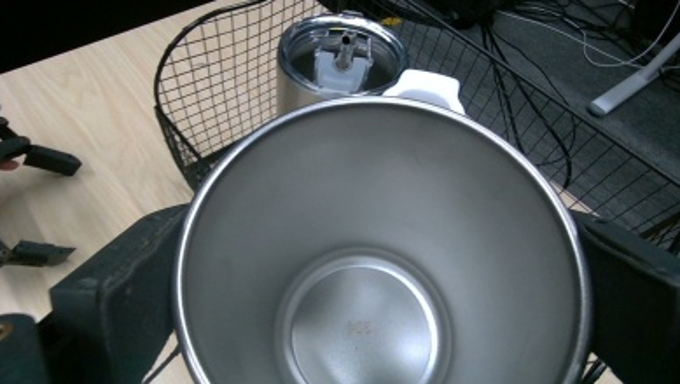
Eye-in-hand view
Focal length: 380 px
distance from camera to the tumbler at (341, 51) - 0.234m
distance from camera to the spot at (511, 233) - 0.090m
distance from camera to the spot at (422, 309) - 0.107m
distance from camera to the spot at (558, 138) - 1.396m
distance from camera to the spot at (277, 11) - 0.569m
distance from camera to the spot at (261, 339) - 0.096m
